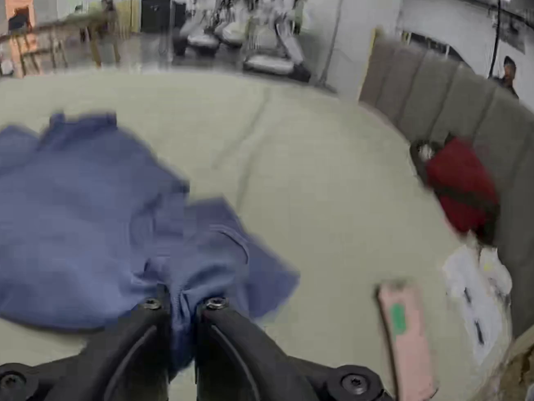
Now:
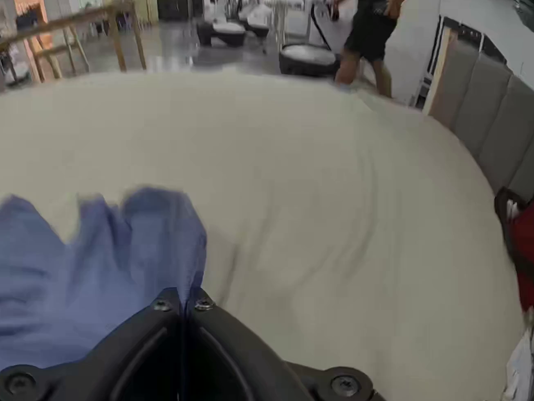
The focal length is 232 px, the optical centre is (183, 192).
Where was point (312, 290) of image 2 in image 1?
[185, 159]
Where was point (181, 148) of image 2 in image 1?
[125, 105]
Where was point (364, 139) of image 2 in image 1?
[267, 105]
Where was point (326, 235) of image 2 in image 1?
[204, 140]
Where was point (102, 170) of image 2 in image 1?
[74, 115]
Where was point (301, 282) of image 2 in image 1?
[178, 156]
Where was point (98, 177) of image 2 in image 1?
[71, 118]
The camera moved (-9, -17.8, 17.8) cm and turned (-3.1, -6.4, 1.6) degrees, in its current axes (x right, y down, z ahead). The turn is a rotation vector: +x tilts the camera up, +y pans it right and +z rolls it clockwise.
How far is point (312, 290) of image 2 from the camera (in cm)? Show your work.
Same point in image 1: (185, 159)
Lens distortion: too large to triangulate
Depth ≈ 20.3 cm
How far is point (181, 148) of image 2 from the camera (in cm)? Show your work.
Same point in image 1: (125, 105)
Lens distortion: too large to triangulate
Depth ≈ 38.4 cm
